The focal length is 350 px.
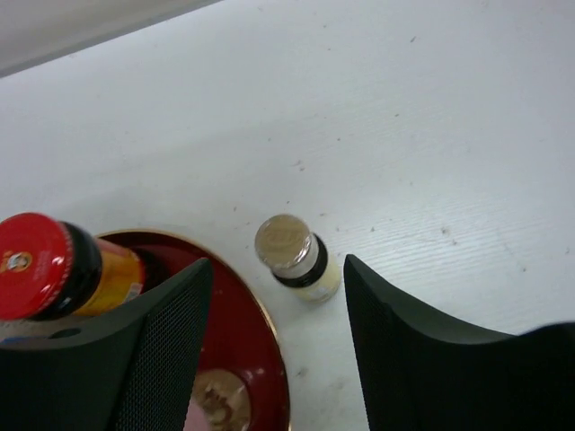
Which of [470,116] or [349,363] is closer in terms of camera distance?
[349,363]

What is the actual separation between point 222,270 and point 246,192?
0.080 metres

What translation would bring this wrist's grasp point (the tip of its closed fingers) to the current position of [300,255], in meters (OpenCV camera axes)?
(0.010, -0.002, 0.019)

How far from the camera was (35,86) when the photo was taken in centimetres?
44.4

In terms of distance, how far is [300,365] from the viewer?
0.969 feet

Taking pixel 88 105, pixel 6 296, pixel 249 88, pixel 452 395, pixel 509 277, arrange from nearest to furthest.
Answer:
pixel 452 395 < pixel 6 296 < pixel 509 277 < pixel 249 88 < pixel 88 105

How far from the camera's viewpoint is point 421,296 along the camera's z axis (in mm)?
293

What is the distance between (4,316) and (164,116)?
0.844ft

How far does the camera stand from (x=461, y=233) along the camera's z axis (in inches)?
11.89

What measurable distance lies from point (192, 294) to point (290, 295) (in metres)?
0.199

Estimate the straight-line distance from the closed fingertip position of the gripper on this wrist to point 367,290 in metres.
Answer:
0.051

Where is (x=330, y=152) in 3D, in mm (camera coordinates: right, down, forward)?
(40, -65, 345)

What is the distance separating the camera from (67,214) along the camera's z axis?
0.380 m

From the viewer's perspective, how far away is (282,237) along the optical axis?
171 millimetres

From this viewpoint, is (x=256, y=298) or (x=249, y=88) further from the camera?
(x=249, y=88)

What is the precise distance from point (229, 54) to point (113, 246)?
0.255 metres

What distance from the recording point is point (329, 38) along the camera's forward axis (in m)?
0.384

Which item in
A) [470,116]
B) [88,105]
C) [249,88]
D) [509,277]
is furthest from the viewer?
[88,105]

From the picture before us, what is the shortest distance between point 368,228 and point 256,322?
0.424 feet

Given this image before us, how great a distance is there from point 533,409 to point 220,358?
0.978 feet

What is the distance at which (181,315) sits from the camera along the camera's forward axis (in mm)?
110

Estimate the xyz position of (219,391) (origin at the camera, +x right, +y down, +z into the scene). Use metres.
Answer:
(-0.057, 0.143, 0.289)

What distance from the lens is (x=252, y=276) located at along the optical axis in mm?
325

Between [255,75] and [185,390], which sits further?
[255,75]

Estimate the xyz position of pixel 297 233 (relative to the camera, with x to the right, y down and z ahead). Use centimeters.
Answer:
(0.4, 0.7, 17.1)

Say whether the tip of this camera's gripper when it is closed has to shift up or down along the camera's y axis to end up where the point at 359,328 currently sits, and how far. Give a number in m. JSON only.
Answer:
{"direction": "down", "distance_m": 0.018}

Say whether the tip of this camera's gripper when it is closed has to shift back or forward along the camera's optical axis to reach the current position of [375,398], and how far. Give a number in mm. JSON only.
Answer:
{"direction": "back", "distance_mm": 50}
